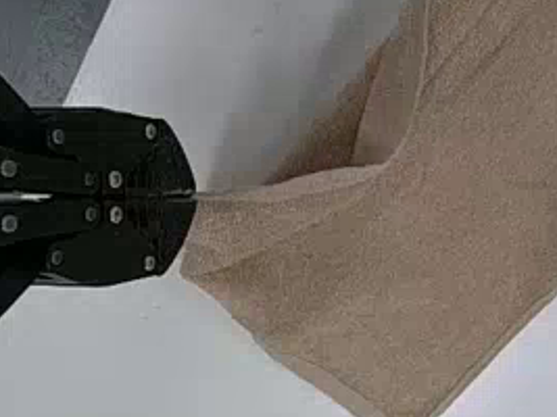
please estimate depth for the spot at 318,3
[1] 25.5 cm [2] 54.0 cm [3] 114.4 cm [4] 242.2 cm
[1] 25.5 cm
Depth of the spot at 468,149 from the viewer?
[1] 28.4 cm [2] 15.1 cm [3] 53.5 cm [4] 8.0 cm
[1] 28.4 cm
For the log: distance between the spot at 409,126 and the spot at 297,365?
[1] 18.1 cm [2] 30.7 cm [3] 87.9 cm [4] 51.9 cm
[1] 18.1 cm
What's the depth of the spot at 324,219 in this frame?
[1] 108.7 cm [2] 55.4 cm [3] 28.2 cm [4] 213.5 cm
[3] 28.2 cm
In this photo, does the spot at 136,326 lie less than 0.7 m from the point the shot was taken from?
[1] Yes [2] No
[1] Yes
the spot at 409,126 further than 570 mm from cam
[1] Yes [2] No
[2] No
